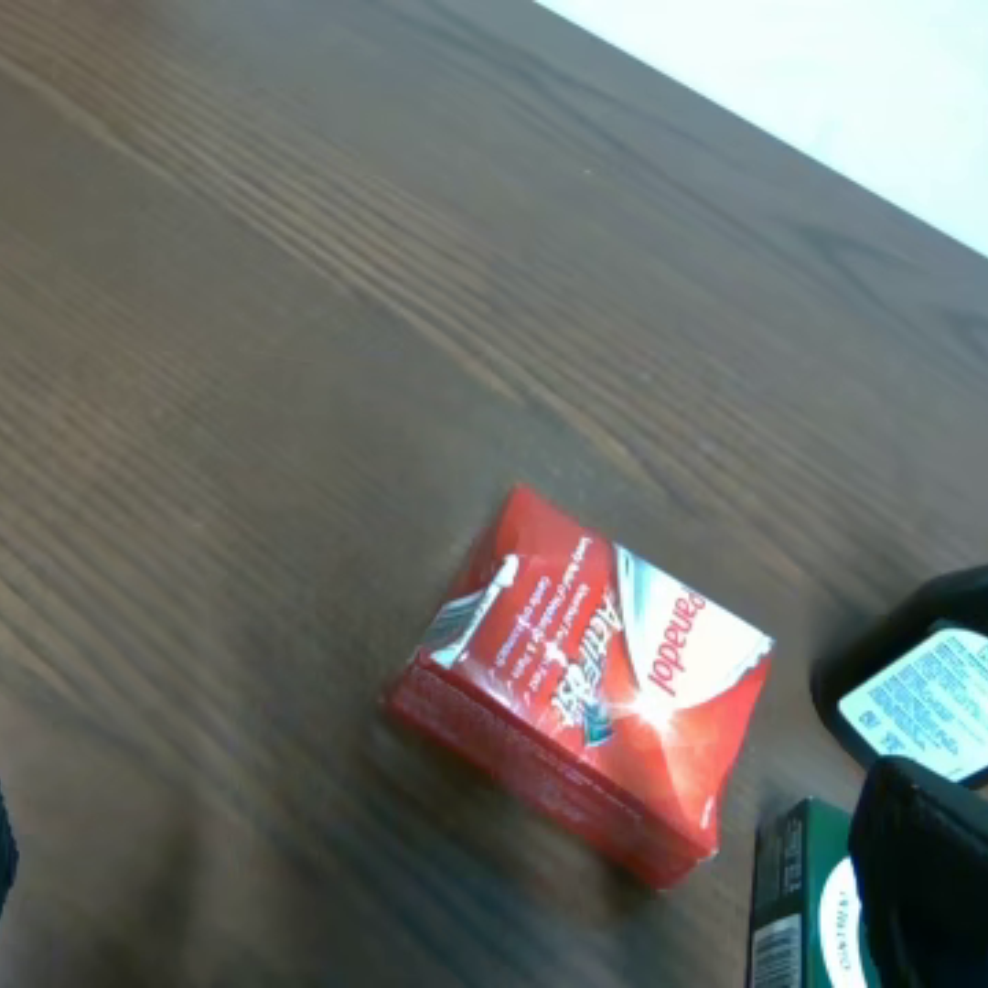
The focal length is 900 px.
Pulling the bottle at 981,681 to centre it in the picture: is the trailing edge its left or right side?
right
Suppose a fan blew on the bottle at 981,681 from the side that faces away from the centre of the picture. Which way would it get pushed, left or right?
left
